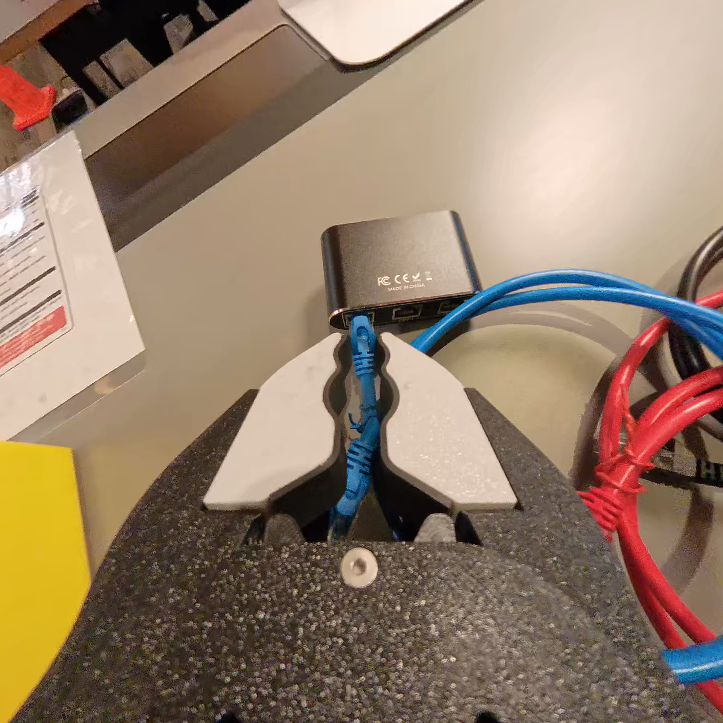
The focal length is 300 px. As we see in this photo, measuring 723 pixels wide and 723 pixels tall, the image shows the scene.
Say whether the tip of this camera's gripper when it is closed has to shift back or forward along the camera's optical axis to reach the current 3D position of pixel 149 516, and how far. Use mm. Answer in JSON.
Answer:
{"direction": "back", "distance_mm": 83}

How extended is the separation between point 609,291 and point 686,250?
2.54 inches

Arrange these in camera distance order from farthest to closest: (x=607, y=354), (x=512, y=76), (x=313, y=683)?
(x=512, y=76) → (x=607, y=354) → (x=313, y=683)

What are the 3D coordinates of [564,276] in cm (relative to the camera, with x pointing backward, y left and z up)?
(-13.3, -8.9, 3.7)

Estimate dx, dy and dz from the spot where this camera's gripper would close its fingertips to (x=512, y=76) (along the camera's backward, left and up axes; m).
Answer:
(-0.056, -0.100, 0.177)

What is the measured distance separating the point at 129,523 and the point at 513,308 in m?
0.168

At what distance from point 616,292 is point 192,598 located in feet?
0.532

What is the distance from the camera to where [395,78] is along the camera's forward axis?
0.732ft

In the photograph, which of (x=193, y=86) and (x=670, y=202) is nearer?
(x=670, y=202)

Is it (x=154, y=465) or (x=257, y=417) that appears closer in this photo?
(x=257, y=417)

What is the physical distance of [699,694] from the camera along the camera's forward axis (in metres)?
0.104

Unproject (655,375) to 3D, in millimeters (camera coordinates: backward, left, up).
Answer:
(-134, -130, -6)

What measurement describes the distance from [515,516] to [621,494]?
7.8cm

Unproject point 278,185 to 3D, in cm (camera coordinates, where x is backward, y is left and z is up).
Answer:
(-21.9, 6.0, 12.7)

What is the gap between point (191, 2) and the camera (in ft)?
4.924

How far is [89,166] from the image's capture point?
277mm

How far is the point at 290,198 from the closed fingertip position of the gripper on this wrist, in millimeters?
134

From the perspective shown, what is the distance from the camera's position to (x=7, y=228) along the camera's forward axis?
0.273 metres

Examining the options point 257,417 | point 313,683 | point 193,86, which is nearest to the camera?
point 313,683

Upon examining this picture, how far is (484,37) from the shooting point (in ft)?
0.706

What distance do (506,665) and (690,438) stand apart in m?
0.143

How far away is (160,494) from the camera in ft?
0.212

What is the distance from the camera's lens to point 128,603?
1.92 inches

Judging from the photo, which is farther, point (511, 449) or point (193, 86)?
point (193, 86)

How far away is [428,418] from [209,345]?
0.160 m

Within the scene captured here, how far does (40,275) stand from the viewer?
24.5 centimetres

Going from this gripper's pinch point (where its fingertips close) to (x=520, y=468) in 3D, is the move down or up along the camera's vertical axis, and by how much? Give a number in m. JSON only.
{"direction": "down", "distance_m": 0.035}
